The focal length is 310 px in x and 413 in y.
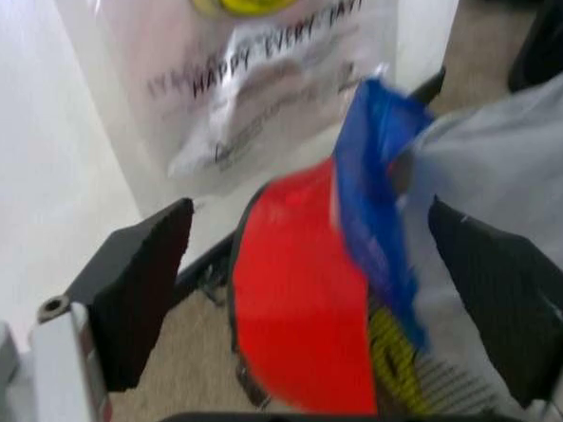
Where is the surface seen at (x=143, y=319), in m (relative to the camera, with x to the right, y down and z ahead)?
(-0.041, 0.024, 0.091)

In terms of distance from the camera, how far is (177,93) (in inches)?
12.24

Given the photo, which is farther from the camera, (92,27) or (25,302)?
(25,302)

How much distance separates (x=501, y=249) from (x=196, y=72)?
29.6cm

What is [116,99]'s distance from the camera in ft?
0.901

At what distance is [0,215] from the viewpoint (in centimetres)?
30.7

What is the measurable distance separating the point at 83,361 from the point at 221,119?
0.988 ft

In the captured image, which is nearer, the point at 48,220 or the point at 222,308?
the point at 48,220

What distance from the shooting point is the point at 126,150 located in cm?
30.3

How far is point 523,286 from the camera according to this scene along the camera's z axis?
81 mm

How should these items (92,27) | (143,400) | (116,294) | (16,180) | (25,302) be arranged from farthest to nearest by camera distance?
(143,400) > (25,302) > (16,180) > (92,27) > (116,294)

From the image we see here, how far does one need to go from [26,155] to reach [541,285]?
387 mm

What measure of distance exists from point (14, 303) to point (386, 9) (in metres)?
0.521

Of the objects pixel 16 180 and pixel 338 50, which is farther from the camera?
pixel 338 50

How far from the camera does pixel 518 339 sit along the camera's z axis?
0.082 meters

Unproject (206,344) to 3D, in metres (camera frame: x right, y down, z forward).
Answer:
(-0.122, 0.165, 0.502)

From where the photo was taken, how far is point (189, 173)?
354 mm

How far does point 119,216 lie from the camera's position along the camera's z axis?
389 mm

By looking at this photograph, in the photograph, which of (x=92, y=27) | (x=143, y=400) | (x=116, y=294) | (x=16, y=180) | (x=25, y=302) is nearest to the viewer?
(x=116, y=294)

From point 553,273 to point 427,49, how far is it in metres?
0.662

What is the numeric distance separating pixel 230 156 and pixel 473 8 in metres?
0.952

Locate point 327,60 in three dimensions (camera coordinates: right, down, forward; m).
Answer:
(0.056, -0.138, 0.371)

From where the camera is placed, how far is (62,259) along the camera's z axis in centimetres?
37.0
